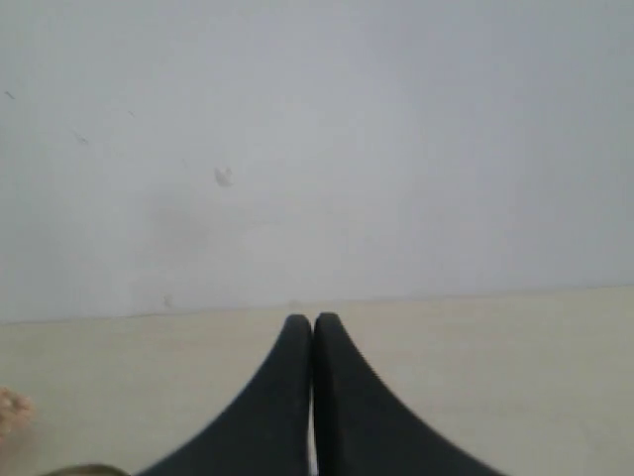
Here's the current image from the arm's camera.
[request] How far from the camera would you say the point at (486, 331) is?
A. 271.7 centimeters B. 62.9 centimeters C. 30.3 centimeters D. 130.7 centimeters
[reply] B. 62.9 centimeters
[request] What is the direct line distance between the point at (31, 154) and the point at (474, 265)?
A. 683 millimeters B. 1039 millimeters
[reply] A. 683 millimeters
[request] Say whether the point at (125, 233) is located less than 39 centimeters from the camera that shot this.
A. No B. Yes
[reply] A. No
